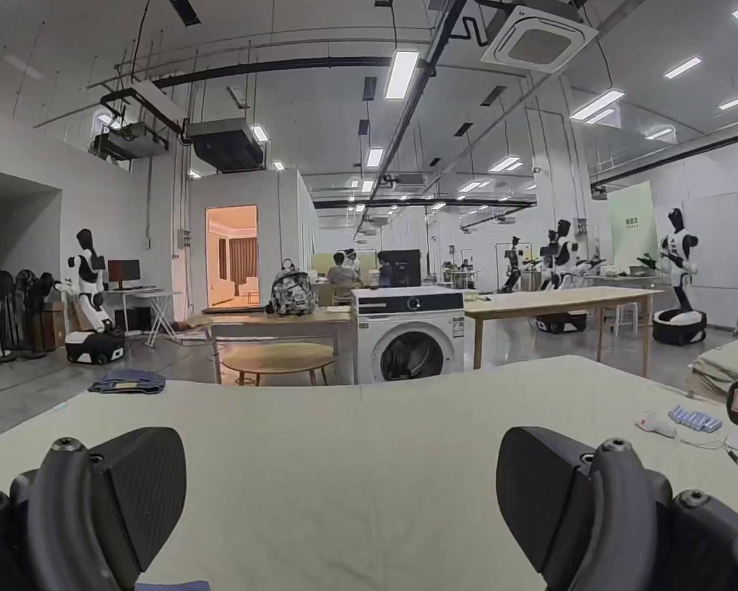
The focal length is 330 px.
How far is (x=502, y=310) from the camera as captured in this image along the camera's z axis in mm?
1828

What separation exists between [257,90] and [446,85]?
14.741ft

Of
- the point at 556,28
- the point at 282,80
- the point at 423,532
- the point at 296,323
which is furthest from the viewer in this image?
the point at 282,80

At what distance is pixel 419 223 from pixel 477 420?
8.250 meters

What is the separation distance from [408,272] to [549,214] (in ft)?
11.851

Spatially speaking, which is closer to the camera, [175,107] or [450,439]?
[450,439]

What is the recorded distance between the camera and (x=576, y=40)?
7.784 ft

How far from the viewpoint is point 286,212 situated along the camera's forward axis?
645.0cm

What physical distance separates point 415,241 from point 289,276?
7.130 meters

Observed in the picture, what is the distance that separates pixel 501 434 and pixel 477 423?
90 millimetres

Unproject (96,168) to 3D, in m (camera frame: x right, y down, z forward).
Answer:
(-4.521, -2.074, 4.034)

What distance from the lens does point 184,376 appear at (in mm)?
2953

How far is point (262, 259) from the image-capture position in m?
6.462

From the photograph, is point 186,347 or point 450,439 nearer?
point 450,439

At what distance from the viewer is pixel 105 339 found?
2.890m

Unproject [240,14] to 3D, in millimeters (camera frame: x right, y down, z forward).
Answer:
(-2020, -4618, 3890)

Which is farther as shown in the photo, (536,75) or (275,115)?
(275,115)

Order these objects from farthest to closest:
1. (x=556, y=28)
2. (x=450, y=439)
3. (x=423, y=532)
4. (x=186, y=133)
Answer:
(x=186, y=133), (x=556, y=28), (x=450, y=439), (x=423, y=532)

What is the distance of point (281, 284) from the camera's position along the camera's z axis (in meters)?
1.933

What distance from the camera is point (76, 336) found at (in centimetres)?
276.3

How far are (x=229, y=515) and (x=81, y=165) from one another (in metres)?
5.879

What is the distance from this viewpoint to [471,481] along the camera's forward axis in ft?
1.964

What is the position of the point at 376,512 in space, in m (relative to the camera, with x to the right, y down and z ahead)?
(0.022, 0.391, 0.524)
